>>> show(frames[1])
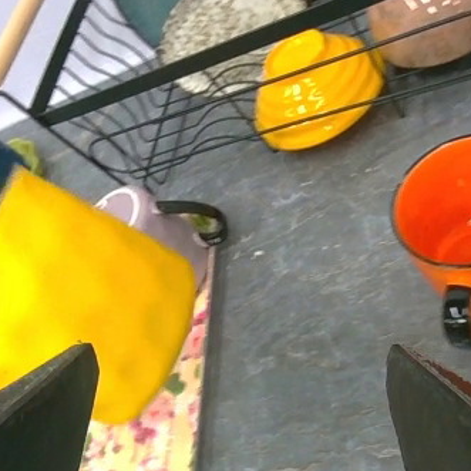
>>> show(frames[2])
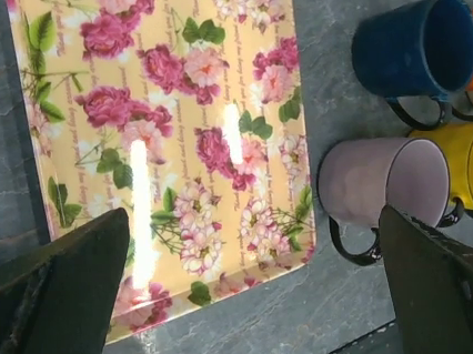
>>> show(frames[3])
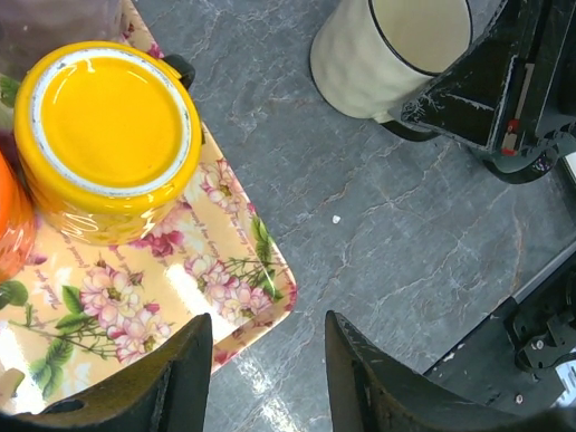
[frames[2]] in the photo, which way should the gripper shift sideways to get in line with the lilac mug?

right

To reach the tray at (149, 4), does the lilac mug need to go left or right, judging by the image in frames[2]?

left

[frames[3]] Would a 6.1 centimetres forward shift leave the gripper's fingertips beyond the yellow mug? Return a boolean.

false

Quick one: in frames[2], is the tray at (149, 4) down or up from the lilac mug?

up

